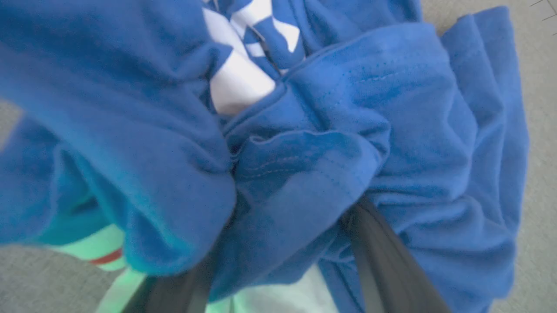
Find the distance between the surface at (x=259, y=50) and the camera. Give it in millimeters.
99 mm
